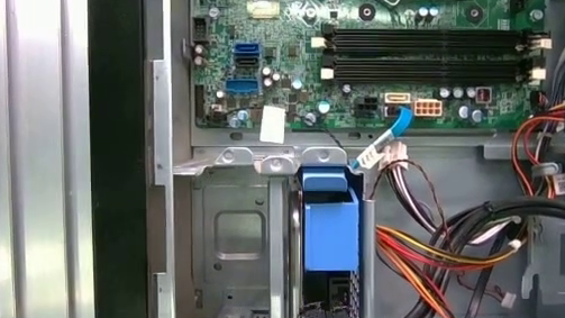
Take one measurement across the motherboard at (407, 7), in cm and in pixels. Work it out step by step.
Actual size ≈ 24.4 cm
Edges: (193, 7), (544, 7)
Size in pixels = 544 - 193 = 351 px
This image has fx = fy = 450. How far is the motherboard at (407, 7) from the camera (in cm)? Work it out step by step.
Depth = focal length × actual size / size in pixels = 450 × 24.4 / 351 = 31.3 cm
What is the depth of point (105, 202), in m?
0.15
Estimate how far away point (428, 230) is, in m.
0.29
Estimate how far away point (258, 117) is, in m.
0.31
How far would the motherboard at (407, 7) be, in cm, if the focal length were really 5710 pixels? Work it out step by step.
Depth = focal length × actual size / size in pixels = 5710 × 24.4 / 351 = 396.9 cm
